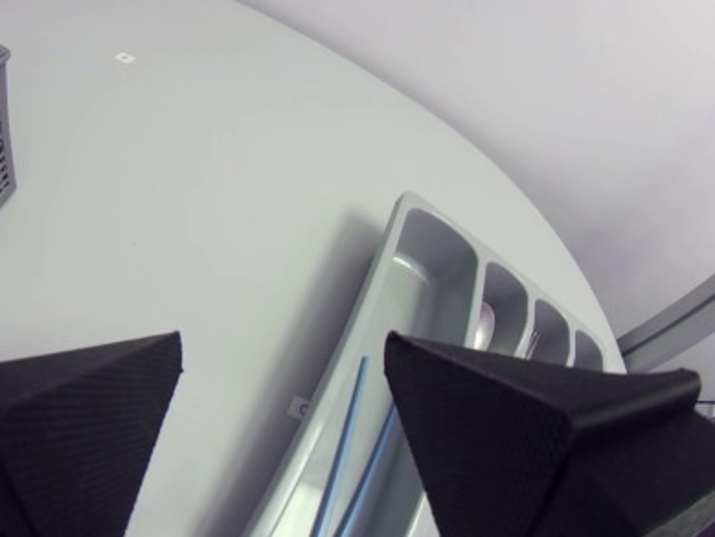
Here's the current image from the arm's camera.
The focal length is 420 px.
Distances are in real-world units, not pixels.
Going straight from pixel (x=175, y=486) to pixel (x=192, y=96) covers 34 centimeters.
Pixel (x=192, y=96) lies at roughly 36 centimeters from the camera.
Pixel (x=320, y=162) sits 40 centimeters from the camera.
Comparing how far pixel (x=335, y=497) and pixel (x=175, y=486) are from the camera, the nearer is pixel (x=175, y=486).
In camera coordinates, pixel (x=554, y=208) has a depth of 68 centimeters.
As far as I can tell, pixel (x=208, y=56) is 41 centimeters from the camera.
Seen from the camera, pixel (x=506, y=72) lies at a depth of 54 centimeters.
